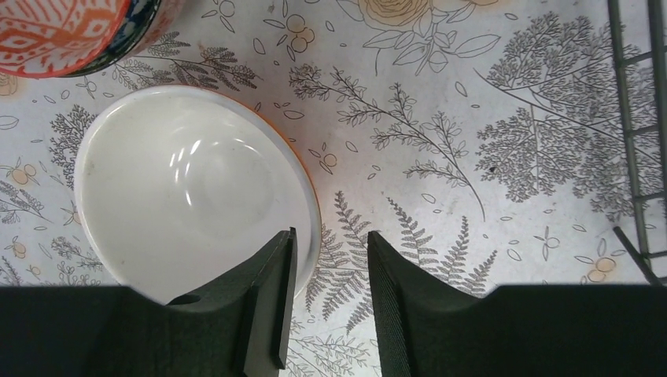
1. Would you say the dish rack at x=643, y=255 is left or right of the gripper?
right
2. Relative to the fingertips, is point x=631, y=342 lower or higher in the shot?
lower
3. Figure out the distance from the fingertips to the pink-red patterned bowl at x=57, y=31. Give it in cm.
15 cm
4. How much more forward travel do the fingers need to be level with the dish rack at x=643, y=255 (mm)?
6 mm
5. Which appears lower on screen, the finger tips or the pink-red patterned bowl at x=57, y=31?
the finger tips
